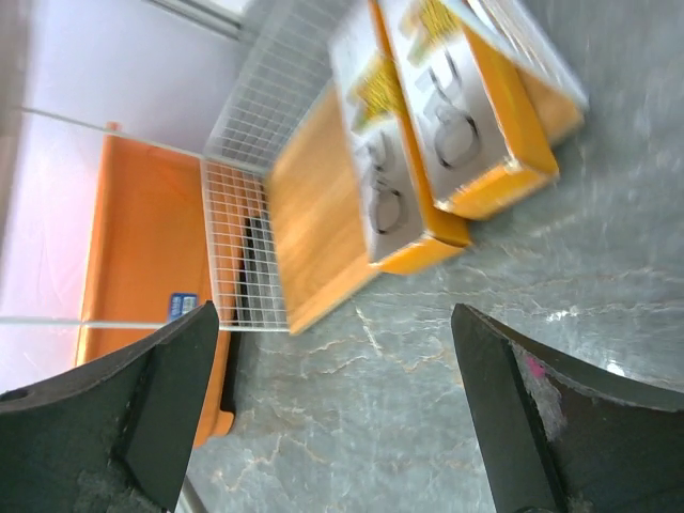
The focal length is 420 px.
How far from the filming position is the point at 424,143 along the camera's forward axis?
0.747 ft

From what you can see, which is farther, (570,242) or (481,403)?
(570,242)

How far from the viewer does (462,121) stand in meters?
0.21

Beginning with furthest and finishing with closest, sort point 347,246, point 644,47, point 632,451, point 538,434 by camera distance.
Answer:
point 347,246
point 644,47
point 538,434
point 632,451

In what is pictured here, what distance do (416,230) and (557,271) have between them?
0.08 metres

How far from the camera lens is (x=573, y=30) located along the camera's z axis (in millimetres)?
223

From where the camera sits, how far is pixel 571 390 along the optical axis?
2.99 inches

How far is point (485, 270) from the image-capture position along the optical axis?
25.1cm

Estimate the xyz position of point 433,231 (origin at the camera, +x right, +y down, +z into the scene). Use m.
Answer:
(0.050, -0.014, 0.222)

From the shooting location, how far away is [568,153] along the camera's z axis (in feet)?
0.72

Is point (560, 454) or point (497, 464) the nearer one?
point (560, 454)

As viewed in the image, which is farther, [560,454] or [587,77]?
[587,77]

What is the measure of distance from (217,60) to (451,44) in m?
0.58

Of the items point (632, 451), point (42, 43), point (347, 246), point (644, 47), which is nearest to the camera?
point (632, 451)

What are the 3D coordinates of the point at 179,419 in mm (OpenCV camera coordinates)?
(-44, 44, 113)

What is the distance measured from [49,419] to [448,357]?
0.775 ft

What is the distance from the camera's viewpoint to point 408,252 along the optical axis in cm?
23.5

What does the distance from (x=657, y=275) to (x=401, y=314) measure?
15.8cm

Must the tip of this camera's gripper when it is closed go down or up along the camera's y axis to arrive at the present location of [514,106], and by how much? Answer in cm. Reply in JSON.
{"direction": "up", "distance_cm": 9.4}

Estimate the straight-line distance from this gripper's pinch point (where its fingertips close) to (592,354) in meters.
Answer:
0.14

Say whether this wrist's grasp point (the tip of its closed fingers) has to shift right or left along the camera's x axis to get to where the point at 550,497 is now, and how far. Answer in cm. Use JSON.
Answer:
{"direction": "right", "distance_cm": 4.4}

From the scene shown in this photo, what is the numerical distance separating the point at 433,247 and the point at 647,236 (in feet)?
0.32

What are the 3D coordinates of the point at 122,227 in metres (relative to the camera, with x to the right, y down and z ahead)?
(-0.208, -0.029, 0.396)

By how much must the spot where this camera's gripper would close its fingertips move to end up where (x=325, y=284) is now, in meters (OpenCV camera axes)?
(-0.011, 0.002, 0.208)

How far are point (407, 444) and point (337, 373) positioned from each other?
0.295 ft

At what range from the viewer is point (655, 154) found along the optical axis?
18.8 cm

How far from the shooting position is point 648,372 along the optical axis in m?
0.18
